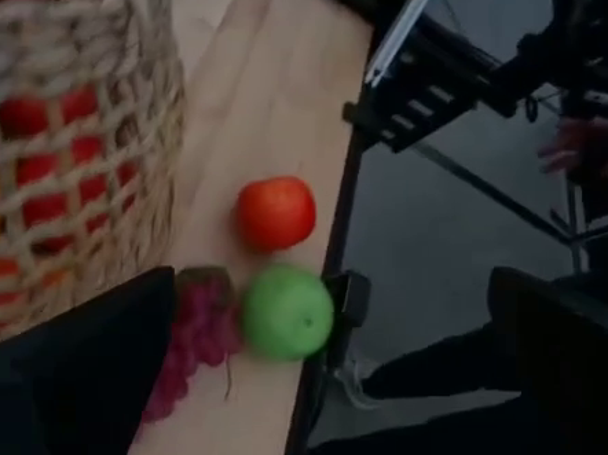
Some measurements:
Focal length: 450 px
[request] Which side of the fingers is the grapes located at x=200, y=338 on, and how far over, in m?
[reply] 0.090 m left, approximately.
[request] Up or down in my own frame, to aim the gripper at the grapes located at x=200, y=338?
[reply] Shift down.
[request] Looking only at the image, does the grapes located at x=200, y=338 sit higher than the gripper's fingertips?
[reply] No.
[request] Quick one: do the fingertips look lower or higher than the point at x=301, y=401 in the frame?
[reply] The fingertips are higher in the frame.
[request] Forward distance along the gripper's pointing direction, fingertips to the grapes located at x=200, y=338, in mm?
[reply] Estimated 203 mm.
